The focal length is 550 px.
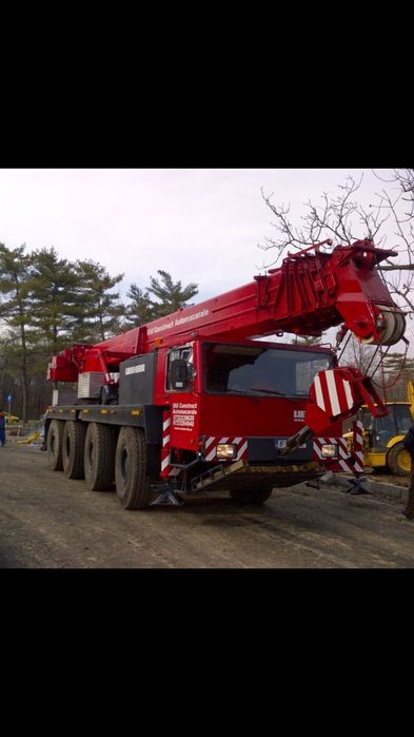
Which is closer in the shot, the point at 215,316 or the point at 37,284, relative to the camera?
the point at 215,316

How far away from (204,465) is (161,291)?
108 ft

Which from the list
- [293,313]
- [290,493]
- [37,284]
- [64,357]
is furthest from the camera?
[37,284]

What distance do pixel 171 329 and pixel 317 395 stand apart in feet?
12.7

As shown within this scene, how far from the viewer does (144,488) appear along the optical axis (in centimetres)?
806

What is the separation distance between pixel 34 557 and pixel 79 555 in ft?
1.45

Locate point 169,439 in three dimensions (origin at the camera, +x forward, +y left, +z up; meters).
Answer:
(7.60, 0.52, -0.97)

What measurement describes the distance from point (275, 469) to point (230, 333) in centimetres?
207

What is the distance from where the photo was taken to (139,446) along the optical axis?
8109 mm

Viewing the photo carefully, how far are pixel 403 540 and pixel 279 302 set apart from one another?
10.9 feet

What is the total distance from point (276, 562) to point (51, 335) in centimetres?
3252

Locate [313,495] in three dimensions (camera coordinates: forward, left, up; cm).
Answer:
(1049, -203, -241)

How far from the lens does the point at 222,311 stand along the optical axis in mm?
7996

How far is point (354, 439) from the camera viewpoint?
302 inches

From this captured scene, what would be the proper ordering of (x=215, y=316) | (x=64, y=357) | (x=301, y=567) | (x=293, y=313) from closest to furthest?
1. (x=301, y=567)
2. (x=293, y=313)
3. (x=215, y=316)
4. (x=64, y=357)

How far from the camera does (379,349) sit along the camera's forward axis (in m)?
6.23

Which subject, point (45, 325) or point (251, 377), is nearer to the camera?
point (251, 377)

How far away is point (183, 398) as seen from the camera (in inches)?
283

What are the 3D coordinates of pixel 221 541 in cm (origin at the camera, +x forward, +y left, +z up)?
(641, -17, -201)

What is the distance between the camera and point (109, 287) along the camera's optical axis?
39.5 m

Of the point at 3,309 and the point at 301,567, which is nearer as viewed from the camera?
the point at 301,567

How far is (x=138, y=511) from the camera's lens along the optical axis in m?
8.20

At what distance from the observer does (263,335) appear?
7.72 m
